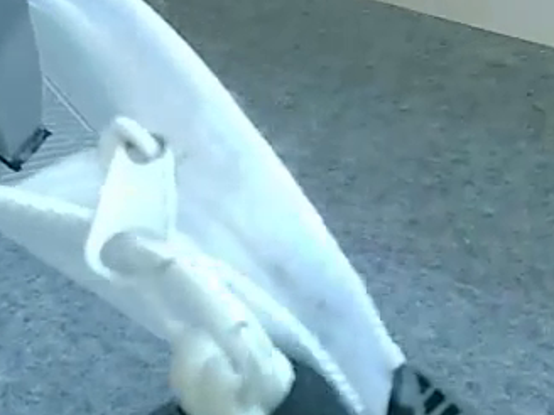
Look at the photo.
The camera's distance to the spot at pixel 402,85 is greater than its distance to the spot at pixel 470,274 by five inches.
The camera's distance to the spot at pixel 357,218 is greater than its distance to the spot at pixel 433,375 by three inches.
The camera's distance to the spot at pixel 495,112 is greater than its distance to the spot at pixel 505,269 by four inches.
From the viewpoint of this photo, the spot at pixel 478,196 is fifteen inches away.
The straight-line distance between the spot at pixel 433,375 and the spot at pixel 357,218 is four inches.
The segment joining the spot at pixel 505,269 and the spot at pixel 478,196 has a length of two inches.
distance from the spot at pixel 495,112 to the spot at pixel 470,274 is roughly six inches
